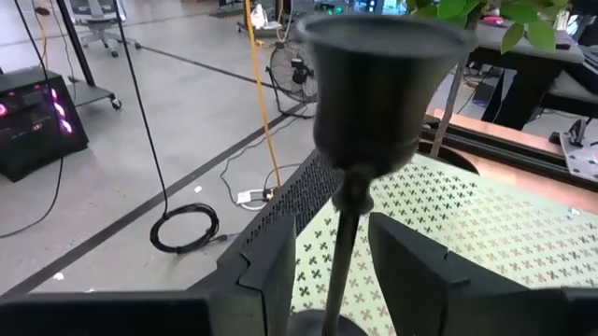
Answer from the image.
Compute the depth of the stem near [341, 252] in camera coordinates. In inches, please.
3.6 inches.
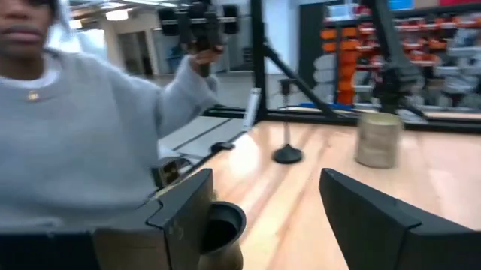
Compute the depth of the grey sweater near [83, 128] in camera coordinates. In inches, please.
15.7 inches.
